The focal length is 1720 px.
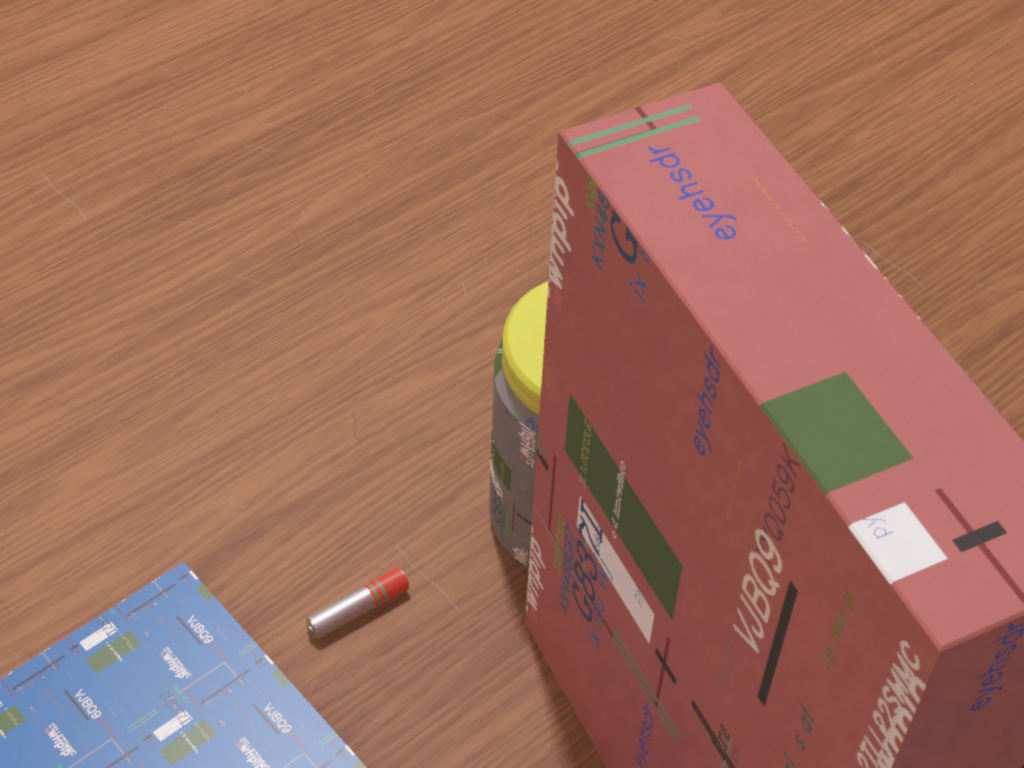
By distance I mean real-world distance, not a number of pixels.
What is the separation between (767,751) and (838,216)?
0.419m

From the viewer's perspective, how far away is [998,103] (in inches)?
36.61

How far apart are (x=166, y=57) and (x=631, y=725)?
491 millimetres

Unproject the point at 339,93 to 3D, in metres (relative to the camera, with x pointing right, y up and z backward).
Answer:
(-0.092, 0.155, -0.919)

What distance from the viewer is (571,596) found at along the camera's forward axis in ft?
2.093

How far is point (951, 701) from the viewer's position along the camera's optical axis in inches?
16.55

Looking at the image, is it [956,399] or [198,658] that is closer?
[956,399]

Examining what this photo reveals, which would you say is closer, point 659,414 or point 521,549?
point 659,414

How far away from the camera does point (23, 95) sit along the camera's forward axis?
91.0cm

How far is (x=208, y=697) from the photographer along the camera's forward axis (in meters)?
0.672

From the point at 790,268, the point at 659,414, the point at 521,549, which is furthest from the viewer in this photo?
the point at 521,549

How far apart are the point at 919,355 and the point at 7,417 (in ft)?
1.520

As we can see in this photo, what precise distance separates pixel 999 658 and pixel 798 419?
0.248 feet

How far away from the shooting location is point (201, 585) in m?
0.706

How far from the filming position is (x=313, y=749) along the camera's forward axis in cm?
65.9

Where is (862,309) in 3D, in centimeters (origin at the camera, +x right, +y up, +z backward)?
(9.4, 2.0, -46.0)

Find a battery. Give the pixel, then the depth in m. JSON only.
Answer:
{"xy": [357, 603], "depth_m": 0.702}

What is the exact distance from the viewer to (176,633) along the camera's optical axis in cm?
69.1
